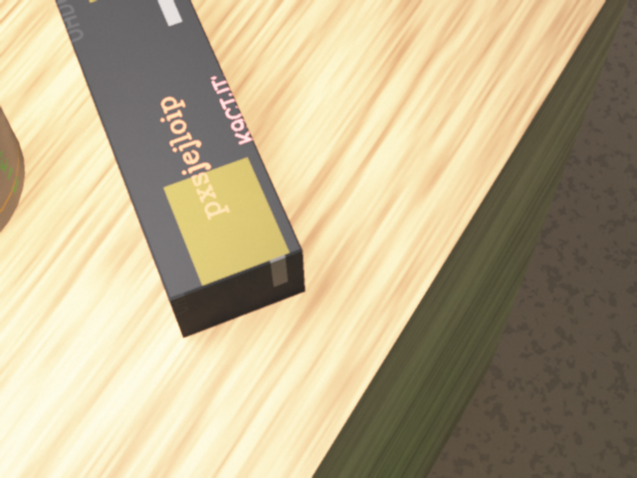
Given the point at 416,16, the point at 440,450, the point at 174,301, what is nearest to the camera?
the point at 174,301

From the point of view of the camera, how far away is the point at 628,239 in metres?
1.18

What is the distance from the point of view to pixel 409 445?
71.6 centimetres

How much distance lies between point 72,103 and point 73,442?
0.490ft

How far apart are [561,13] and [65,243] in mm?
238

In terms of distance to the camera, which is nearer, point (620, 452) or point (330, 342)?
point (330, 342)

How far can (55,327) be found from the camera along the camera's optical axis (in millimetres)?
431

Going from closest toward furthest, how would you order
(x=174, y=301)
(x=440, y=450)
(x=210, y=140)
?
(x=174, y=301), (x=210, y=140), (x=440, y=450)

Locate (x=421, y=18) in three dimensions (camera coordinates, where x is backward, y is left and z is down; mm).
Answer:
(-492, -46, -98)

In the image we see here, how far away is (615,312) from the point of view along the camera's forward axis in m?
1.14

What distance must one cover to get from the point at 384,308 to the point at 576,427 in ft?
2.34

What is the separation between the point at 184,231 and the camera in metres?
0.40

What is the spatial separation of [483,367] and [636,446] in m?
0.19

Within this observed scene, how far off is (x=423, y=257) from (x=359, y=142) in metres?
0.06

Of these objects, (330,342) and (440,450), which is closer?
(330,342)

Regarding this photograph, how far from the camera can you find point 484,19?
49.1 centimetres

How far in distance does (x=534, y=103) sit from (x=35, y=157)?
0.21 meters

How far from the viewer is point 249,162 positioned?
41.6 cm

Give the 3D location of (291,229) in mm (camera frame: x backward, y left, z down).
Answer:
(-403, 10, -3)

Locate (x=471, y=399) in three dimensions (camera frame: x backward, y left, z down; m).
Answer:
(-1.100, -0.152, 0.160)

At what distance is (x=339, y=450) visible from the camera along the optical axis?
1.434 feet

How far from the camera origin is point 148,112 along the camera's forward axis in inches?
16.78

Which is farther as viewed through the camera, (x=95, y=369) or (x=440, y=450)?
(x=440, y=450)
